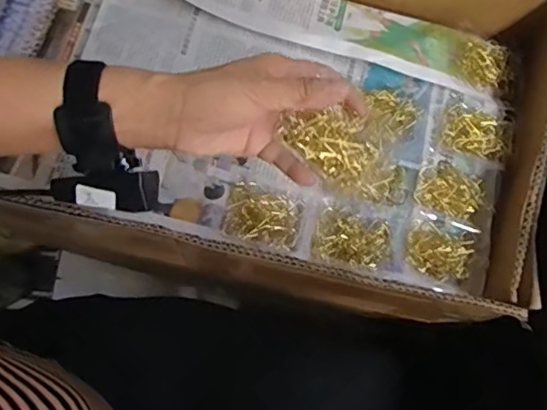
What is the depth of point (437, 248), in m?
0.483
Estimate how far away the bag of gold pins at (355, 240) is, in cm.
49.3
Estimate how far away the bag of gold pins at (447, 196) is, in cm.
50.9
